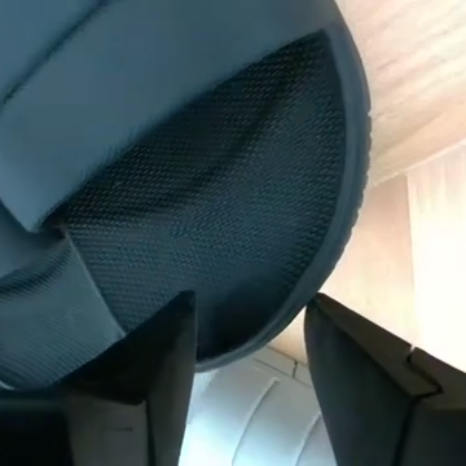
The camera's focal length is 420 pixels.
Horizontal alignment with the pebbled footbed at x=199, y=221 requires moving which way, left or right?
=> Left.
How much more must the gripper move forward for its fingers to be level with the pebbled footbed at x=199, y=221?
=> Approximately 0.023 m.
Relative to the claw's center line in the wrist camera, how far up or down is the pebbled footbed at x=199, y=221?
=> 0.017 m up.
